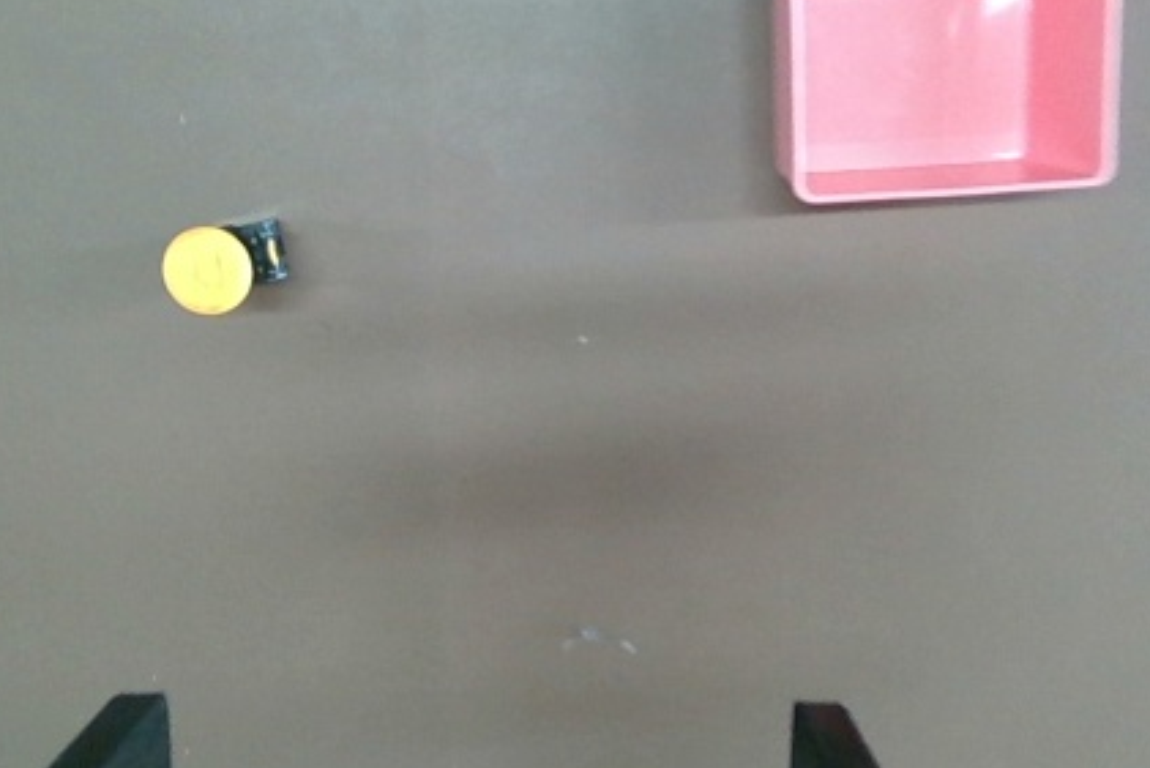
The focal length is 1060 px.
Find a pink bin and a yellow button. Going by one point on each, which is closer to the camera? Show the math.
Pink bin: pixel (946, 66), depth ≈ 52.6 cm
Yellow button: pixel (206, 269), depth ≈ 46.2 cm
Depths: 46.2 < 52.6
Closer: yellow button
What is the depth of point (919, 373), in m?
0.56
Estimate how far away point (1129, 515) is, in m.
0.58
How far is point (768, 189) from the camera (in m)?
0.54
